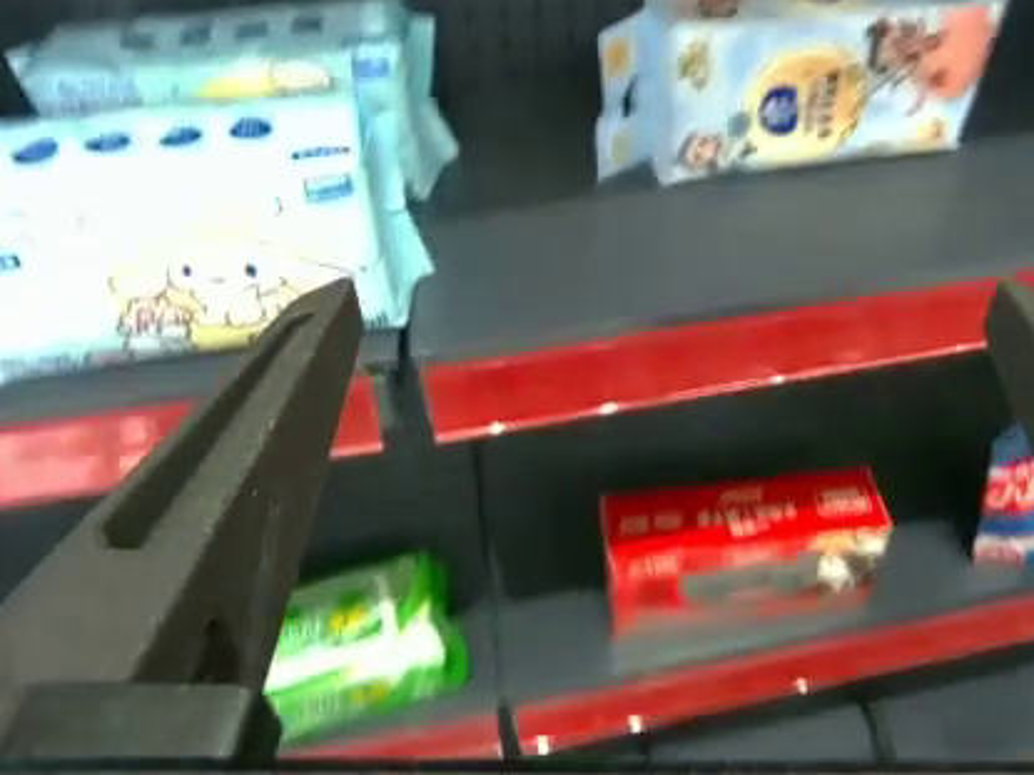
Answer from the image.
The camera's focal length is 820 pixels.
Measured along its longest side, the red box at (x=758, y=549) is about 23.7 cm.
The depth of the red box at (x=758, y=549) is 68.2 cm.
